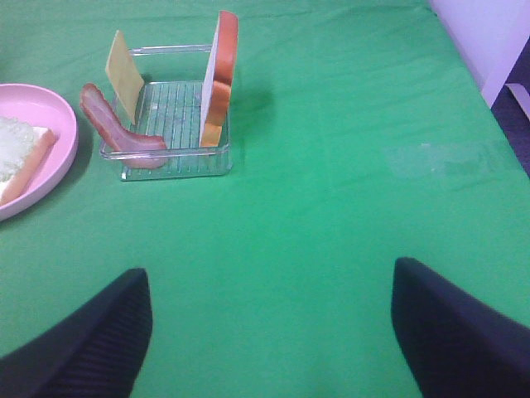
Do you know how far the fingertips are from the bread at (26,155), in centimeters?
41.8 centimetres

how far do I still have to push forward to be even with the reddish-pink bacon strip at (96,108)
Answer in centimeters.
32.3 centimetres

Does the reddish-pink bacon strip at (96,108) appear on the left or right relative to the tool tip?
left

